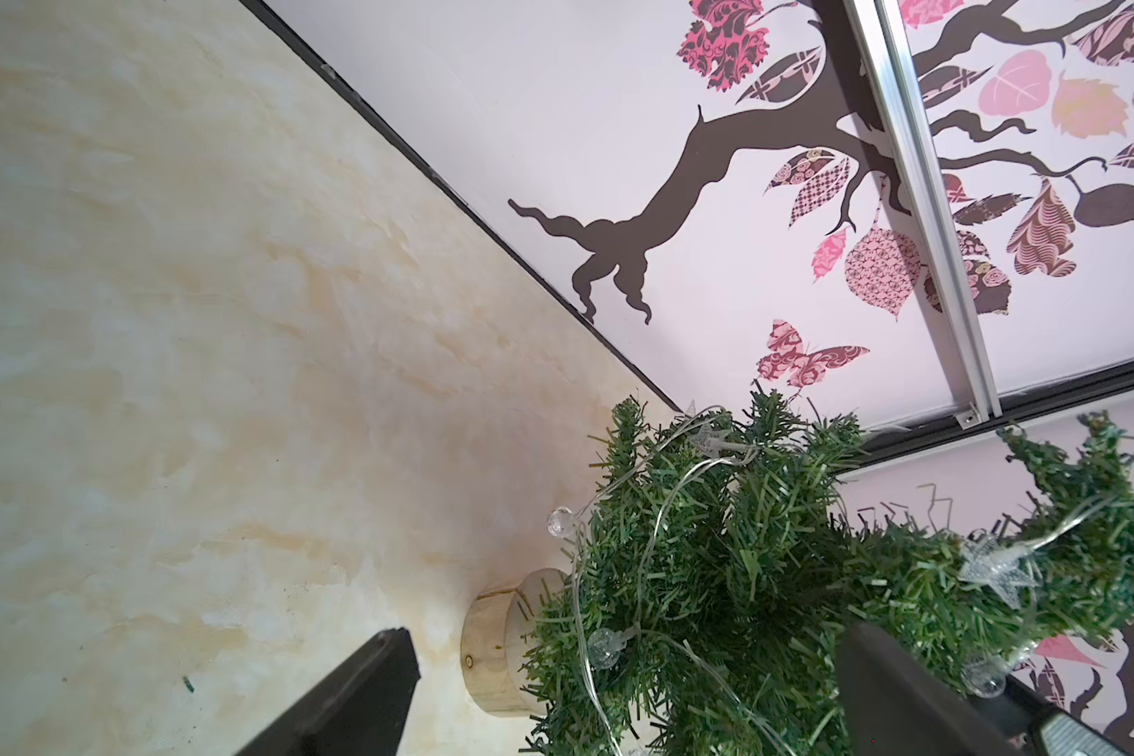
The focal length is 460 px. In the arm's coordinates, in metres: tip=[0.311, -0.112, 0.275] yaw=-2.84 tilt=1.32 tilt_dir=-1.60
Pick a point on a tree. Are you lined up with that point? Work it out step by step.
Tree: pixel (721, 574)
Spot straight below the gripper: (193, 739)
Gap right in the image ≈ 0.139 m
Gap up in the image ≈ 0.064 m
Image right, in the arm's axes = (cos(yaw), sin(yaw)) = (cos(-2.84), sin(-2.84)) = (-0.955, -0.297)
Image up, in the arm's axes = (-sin(yaw), cos(yaw)) = (0.297, -0.955)
Move = gap right * image right + gap up * image up = 0.139 * (-0.955, -0.297) + 0.064 * (0.297, -0.955) = (-0.114, -0.102) m
New position = tip + move = (0.311, -0.112) + (-0.114, -0.102) = (0.197, -0.214) m
Distance to move = sqrt((-0.114)^2 + (-0.102)^2) = 0.153 m
Lined up (within 0.02 m)? 0.153 >= 0.02, so no
